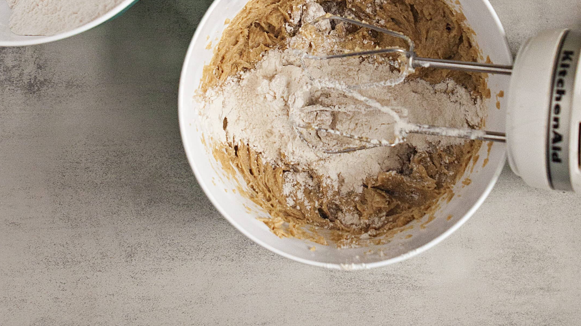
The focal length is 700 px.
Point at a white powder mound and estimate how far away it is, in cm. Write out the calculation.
Location: (302, 97)
Edge pixels: (201, 115), (479, 122)
Size in the image = √((479 − 201)² + (122 − 115)²) = 278 px
Actual size ≈ 20.1 cm
Depth = focal length × actual size / size in the image = 700 × 20.1 / 278 = 50.6 cm
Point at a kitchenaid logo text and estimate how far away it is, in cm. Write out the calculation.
Location: (559, 104)
Edge pixels: (553, 162), (565, 50)
Size in the image = √((565 − 553)² + (162 − 50)²) = 113 px
Actual size ≈ 6.3 cm
Depth = focal length × actual size / size in the image = 700 × 6.3 / 113 = 39.0 cm
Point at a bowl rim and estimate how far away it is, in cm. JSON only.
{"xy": [186, 99], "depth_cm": 46.2}
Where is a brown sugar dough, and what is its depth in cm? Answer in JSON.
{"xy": [364, 5], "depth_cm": 51.1}
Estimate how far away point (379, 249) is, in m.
0.47
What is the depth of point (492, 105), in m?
0.47
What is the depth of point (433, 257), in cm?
53.8
